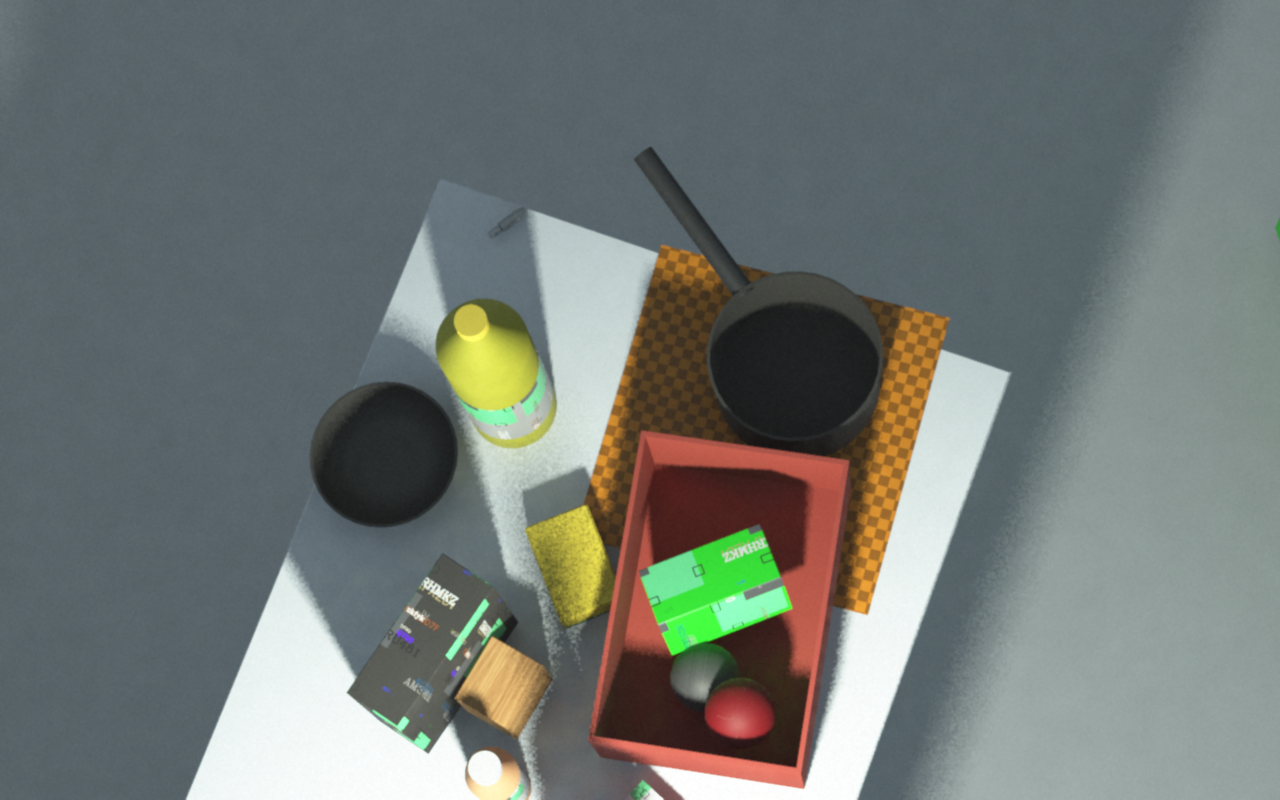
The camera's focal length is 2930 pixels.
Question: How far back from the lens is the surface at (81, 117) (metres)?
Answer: That's 3.98 metres.

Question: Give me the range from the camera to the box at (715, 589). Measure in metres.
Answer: 2.76 metres, roughly.

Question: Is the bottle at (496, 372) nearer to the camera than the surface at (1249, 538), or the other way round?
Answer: the bottle at (496, 372)

